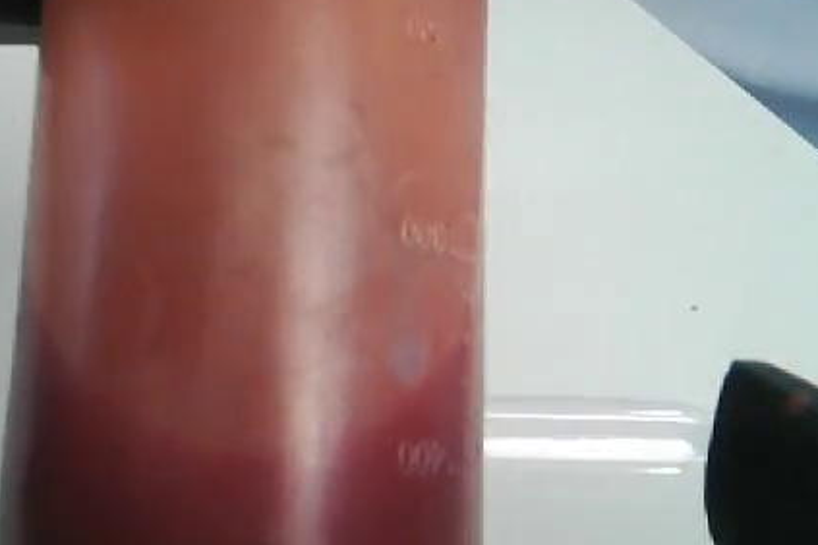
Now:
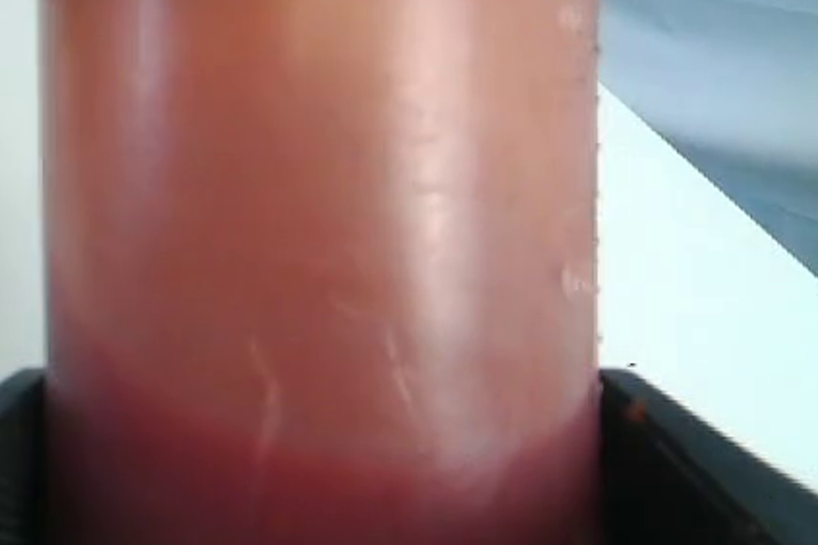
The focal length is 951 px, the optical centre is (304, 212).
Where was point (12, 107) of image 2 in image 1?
hidden
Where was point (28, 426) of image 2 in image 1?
on the gripper
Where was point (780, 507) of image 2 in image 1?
on the gripper
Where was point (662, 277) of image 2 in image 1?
[745, 246]
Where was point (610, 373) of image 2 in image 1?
on the gripper
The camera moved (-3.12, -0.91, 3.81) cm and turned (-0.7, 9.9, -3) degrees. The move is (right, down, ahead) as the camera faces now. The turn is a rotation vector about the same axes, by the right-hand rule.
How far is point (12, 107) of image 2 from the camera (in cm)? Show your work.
In image 1: hidden, so can't triangulate
Depth by eye ≈ 36.1 cm
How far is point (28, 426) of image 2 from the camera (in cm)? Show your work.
In image 1: it moves with the camera, so can't triangulate
Depth by eye ≈ 10.2 cm
